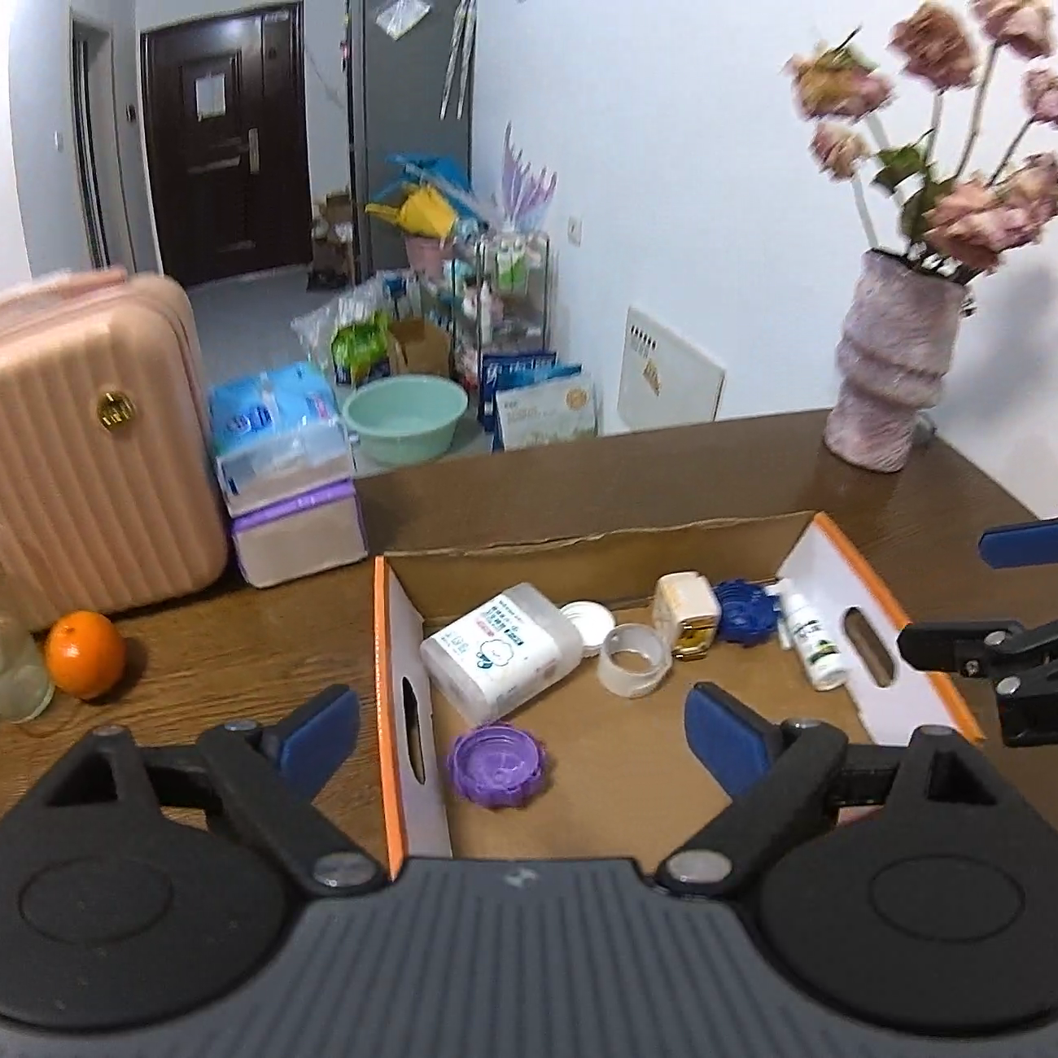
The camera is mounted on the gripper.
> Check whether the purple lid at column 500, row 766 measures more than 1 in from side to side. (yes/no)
Yes
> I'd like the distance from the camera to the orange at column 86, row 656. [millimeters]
331 mm
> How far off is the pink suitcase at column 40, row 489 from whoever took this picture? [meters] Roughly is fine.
0.31 m
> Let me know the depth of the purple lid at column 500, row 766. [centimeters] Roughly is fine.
32 cm
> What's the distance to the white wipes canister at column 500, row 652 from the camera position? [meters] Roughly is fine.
0.35 m
